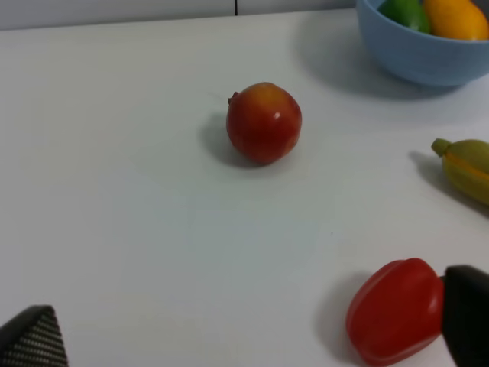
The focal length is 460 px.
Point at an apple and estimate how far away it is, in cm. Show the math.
Location: (263, 123)
Endpoints: (248, 87), (280, 158)
Size in the image = √((280 - 248)² + (158 - 87)²) = 78 px
True size ≈ 7.3 cm
Distance = focal length · true size / size in the image = 460 · 7.3 / 78 = 43.1 cm
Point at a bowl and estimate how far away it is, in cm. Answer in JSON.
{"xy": [424, 57], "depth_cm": 45.8}
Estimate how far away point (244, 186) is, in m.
0.44
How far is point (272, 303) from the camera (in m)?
0.37
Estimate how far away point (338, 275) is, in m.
0.38
